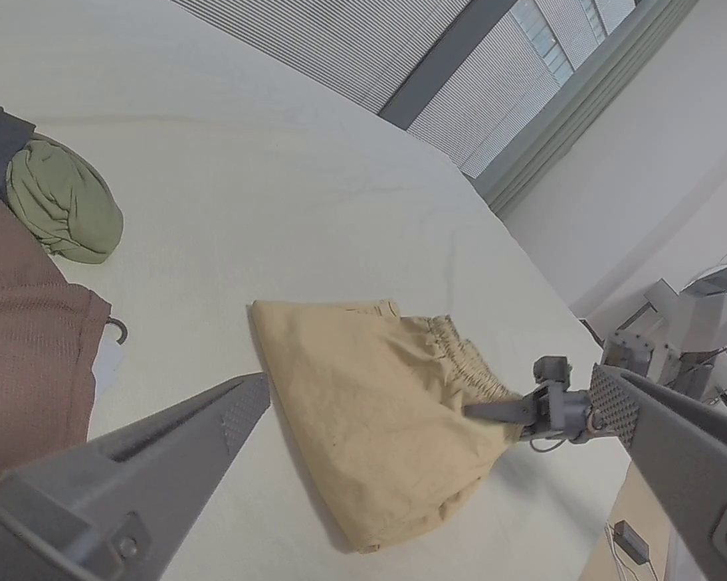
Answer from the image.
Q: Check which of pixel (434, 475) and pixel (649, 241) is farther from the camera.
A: pixel (649, 241)
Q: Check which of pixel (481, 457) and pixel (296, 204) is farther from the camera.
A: pixel (296, 204)
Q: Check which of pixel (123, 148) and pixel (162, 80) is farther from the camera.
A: pixel (162, 80)
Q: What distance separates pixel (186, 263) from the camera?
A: 0.349 m
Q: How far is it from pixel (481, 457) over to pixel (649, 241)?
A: 2.171 m
